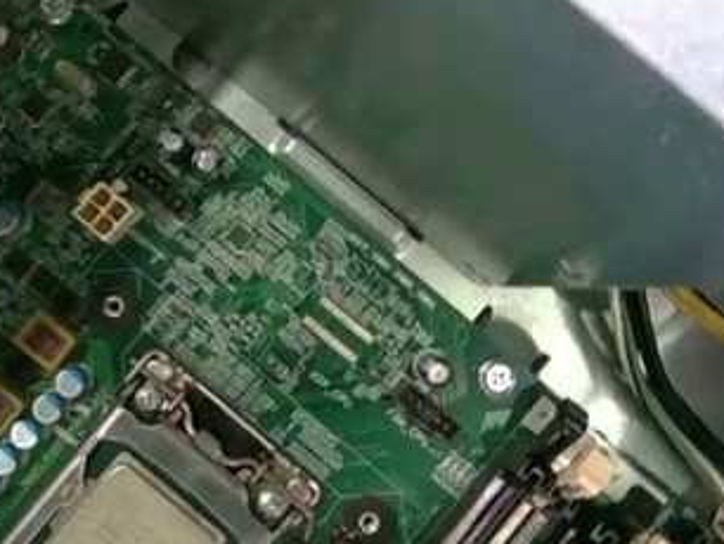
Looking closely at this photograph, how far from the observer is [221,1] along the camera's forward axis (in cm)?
16.2

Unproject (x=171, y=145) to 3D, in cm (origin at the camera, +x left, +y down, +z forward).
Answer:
(4.2, -2.8, 20.1)

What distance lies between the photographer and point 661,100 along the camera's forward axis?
8.0 cm

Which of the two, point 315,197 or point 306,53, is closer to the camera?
point 306,53

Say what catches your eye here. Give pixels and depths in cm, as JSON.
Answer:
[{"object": "metal-framed socket", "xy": [150, 535], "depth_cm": 20.3}]

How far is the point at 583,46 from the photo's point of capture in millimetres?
82

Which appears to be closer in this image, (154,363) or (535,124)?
(535,124)

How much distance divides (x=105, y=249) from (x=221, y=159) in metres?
0.03

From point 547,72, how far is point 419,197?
9.6 cm

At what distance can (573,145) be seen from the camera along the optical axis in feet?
0.34

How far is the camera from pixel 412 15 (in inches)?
4.11

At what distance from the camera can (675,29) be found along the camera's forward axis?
77 millimetres

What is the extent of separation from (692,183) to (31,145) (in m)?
0.16

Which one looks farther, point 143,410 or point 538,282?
point 143,410

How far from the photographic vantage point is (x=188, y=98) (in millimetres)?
211

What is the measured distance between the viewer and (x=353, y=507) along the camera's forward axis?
0.700ft

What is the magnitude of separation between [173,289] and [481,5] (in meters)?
0.14

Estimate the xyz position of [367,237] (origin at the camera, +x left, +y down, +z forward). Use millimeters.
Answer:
(-1, -8, 216)
